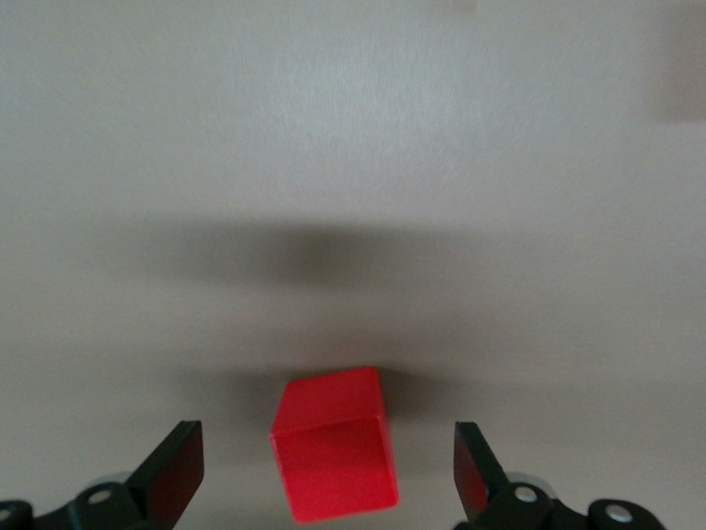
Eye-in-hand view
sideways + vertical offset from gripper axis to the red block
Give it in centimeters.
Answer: The offset is 0.1 cm to the left and 1.1 cm down.
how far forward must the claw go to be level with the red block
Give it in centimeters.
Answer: Still 1.7 cm.
